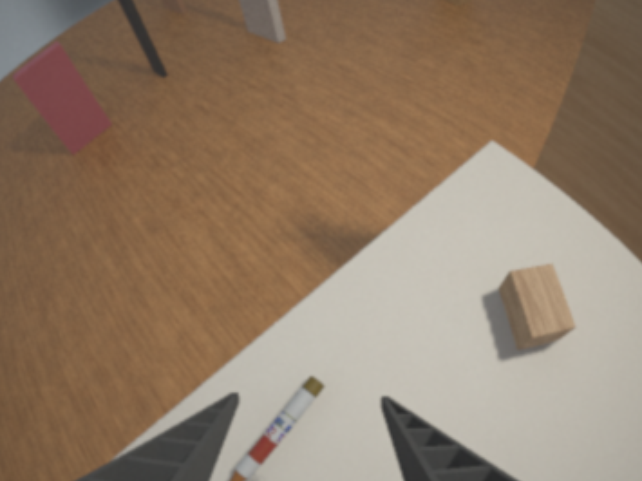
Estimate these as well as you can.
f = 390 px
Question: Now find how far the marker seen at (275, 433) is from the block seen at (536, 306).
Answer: 24.7 cm

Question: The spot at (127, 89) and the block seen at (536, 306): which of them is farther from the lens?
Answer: The spot at (127, 89)

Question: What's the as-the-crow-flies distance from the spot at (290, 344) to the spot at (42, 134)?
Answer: 245.3 cm

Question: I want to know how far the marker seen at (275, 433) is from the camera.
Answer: 28.6 cm

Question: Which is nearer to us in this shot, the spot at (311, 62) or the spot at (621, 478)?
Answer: The spot at (621, 478)

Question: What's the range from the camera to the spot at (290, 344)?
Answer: 34.2 cm

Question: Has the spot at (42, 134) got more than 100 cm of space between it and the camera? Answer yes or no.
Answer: Yes

